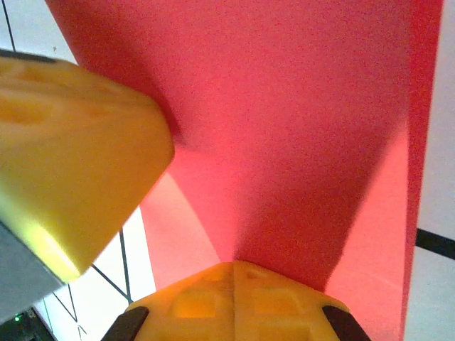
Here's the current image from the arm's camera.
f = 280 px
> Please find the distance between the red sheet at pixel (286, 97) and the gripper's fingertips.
0.061 m.
